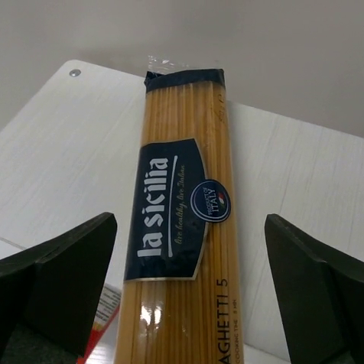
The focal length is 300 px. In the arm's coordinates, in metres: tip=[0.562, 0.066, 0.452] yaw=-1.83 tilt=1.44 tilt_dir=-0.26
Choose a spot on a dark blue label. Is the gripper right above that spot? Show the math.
Dark blue label: at (179, 252)
Spot straight below the gripper: (192, 249)
Offset right in the image ≈ -0.008 m
Offset up in the image ≈ -0.001 m
Image right, in the arm's axes = (cos(yaw), sin(yaw)) = (cos(-1.83), sin(-1.83)) = (-0.256, -0.967)
Image up, in the arm's axes = (-sin(yaw), cos(yaw)) = (0.967, -0.256)
Move = offset right × image right + offset up × image up = -0.008 × (-0.256, -0.967) + (-0.001) × (0.967, -0.256) = (0.001, 0.008) m
Goal = tip + move = (0.562, 0.066) + (0.001, 0.008) = (0.563, 0.074) m
Distance to move = √(0.001² + 0.008²) = 0.008 m
Lined up (within 0.02 m)? 0.008 < 0.02, so yes
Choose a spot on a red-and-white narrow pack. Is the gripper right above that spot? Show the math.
Red-and-white narrow pack: at (106, 310)
Spot straight below the gripper: (192, 249)
Offset right in the image ≈ -0.137 m
Offset up in the image ≈ 0.013 m (measured in the arm's xy plane; from this camera angle, the point appears below the landing spot)
Image right, in the arm's axes = (cos(yaw), sin(yaw)) = (cos(-1.83), sin(-1.83)) = (-0.256, -0.967)
Image up, in the arm's axes = (-sin(yaw), cos(yaw)) = (0.967, -0.256)
Move = offset right × image right + offset up × image up = -0.137 × (-0.256, -0.967) + 0.013 × (0.967, -0.256) = (0.048, 0.129) m
Goal = tip + move = (0.562, 0.066) + (0.048, 0.129) = (0.610, 0.195) m
Distance to move = √(0.048² + 0.129²) = 0.138 m
Lined up (within 0.02 m)? 0.138 ≥ 0.02, so no
